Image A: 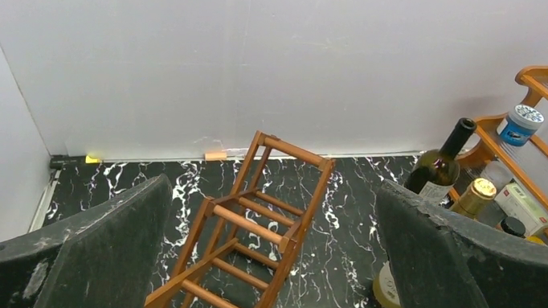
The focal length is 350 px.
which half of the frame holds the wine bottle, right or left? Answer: right
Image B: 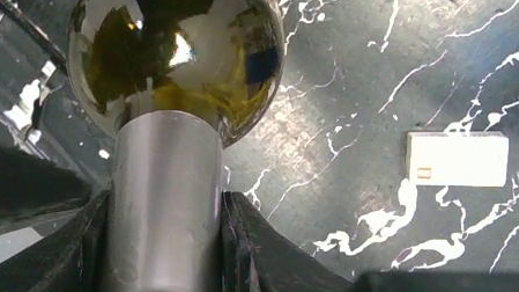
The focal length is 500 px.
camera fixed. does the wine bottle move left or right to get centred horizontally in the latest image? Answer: right
